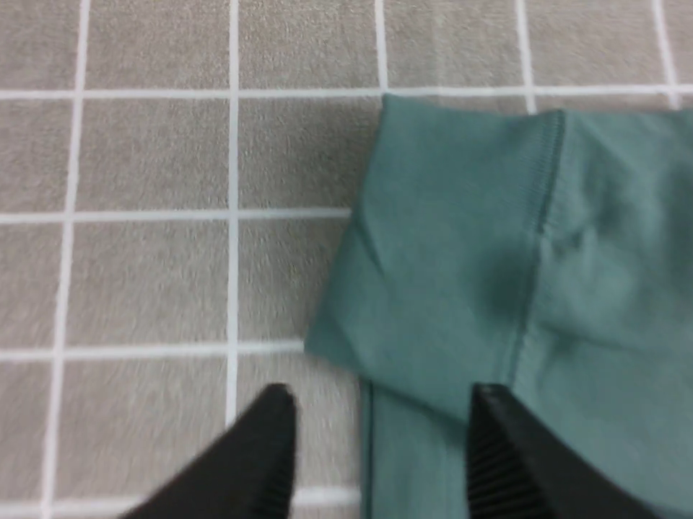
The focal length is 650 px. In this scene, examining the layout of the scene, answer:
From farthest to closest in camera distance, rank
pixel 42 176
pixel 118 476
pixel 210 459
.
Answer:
pixel 42 176, pixel 118 476, pixel 210 459

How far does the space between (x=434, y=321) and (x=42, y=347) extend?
108 mm

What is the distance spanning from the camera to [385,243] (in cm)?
18.7

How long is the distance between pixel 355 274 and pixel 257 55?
0.257 feet

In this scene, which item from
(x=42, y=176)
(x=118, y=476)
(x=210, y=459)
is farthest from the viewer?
(x=42, y=176)

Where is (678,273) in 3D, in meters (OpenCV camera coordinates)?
(0.095, 0.004, 0.184)

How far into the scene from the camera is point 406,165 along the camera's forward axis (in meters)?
0.193

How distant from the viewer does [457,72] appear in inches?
8.12

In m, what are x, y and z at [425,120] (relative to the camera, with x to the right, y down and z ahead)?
(0.024, -0.042, 0.197)

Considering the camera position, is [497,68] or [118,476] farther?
[497,68]

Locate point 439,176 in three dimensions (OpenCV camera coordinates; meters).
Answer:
(0.028, -0.024, 0.191)

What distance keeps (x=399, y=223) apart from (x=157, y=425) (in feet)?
0.285

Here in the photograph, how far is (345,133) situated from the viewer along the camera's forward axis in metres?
0.200

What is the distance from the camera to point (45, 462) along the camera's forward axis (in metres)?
0.174

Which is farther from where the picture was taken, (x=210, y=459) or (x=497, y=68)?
(x=497, y=68)

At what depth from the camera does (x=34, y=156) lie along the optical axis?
7.77 inches

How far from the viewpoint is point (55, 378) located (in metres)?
0.180

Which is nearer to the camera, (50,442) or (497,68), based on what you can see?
(50,442)

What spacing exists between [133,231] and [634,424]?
151 mm

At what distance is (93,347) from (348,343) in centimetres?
7.0

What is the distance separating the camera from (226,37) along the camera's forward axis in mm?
208

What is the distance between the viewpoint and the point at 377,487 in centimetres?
17.3

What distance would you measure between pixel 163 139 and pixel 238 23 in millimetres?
45
